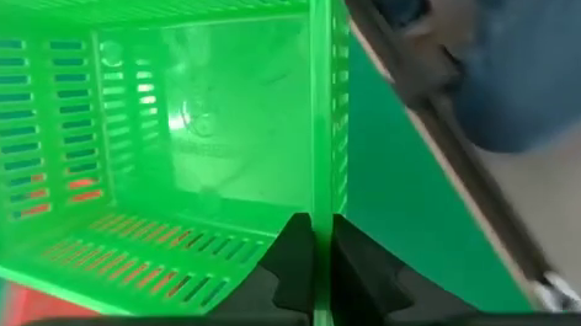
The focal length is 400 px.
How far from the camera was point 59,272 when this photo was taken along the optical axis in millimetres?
164

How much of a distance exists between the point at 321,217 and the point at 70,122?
0.15m

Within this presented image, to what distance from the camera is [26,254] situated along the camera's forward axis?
6.98 inches

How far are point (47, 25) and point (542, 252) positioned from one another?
319mm

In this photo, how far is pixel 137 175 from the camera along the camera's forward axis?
0.666 feet

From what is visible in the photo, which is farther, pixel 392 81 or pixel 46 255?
pixel 392 81

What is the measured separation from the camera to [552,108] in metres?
0.26

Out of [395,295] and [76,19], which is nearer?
[395,295]

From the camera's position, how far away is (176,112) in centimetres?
18.8

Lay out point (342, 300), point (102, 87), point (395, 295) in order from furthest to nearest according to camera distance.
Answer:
point (102, 87) → point (342, 300) → point (395, 295)

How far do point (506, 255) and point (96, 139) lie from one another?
0.868ft

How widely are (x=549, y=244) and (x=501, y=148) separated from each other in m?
0.07

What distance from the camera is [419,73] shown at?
0.29 meters

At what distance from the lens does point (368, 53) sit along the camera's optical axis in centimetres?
29.5

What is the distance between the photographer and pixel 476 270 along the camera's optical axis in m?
0.27

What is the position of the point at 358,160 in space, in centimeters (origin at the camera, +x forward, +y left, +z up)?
(29.3, -5.0, 0.2)

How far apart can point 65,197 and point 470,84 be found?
0.26m

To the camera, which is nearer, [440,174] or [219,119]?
[219,119]

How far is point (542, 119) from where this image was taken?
10.41 inches

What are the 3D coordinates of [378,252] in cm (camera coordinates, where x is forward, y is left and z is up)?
(7.7, -1.7, -1.7)

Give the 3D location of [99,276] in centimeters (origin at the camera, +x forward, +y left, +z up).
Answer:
(16.2, 7.8, -4.6)

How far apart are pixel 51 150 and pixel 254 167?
0.318 feet

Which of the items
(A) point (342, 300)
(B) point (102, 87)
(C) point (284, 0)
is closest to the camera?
(A) point (342, 300)
